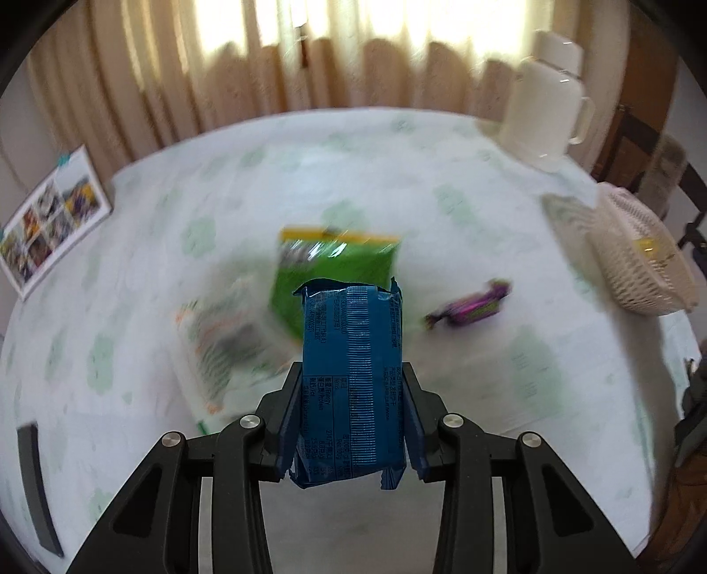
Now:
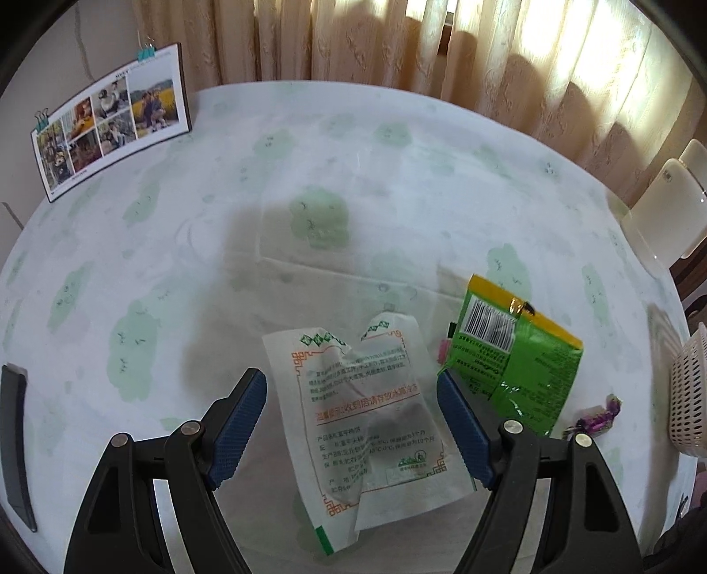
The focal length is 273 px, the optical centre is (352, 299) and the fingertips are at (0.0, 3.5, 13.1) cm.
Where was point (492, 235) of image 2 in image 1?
[329, 198]
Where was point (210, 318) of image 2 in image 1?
[142, 323]
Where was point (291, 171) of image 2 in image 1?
[181, 214]
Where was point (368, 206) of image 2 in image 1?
[230, 217]
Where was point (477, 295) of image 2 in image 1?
[289, 239]
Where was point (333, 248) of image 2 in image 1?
[207, 253]
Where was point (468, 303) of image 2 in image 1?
[282, 247]
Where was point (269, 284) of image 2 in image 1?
[172, 290]
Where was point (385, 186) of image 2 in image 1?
[243, 198]
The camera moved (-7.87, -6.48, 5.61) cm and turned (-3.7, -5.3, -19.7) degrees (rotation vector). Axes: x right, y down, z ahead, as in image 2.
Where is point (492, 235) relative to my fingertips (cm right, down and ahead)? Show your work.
In image 1: (329, 198)
Lens distortion: too large to triangulate
Estimated depth ≈ 20.4 cm
Right of the camera ≈ 11.8 cm
Down from the camera ≈ -5.4 cm
Offset = (right, down, depth) - fingertips = (11.8, -5.4, 20.4) - (0.0, 3.5, 13.1) = (11.8, -8.9, 7.3) cm
If I closed now, would that point be between the fingertips? no
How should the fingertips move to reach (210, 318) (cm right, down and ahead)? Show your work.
In image 1: (142, 323)
Lens distortion: too large to triangulate
Estimated depth ≈ 15.0 cm
Right of the camera ≈ -8.7 cm
Down from the camera ≈ 1.1 cm
Offset = (right, down, depth) - fingertips = (-8.7, 1.1, 15.0) - (0.0, 3.5, 13.1) = (-8.7, -2.4, 1.9) cm
If I closed now, would that point be between the fingertips? no
